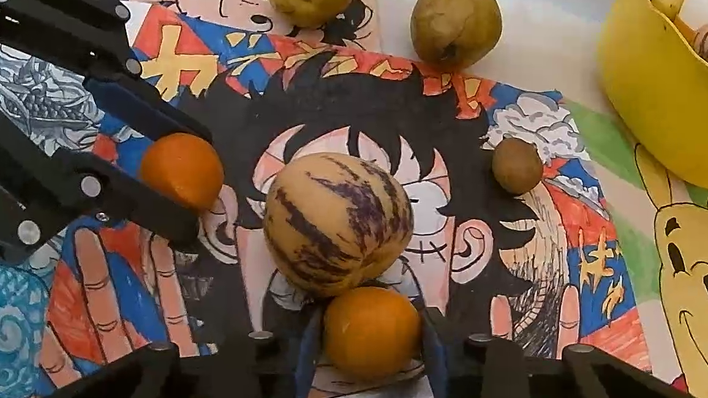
### The striped melon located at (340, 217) is fixed. To meet it, should the brown fruit located at (455, 21) go farther from the camera or closer to the camera? Choose one of those two.
[A] farther
[B] closer
B

### For moving the striped melon to the yellow bowl located at (680, 106), state the direction in the image: up or down.
[A] up
[B] down
A

### Looking at the picture, would you say the striped melon is left or right of the yellow bowl located at (680, 106)?
[A] right
[B] left
B

### From this view, does the striped melon appear narrower than 0.08 m?
[A] Yes
[B] No
A

### Would a robot that picked up the yellow bowl located at (680, 106) and carried it to the yellow fruit located at (370, 324) need to move it farther from the camera or closer to the camera?
[A] closer
[B] farther
A

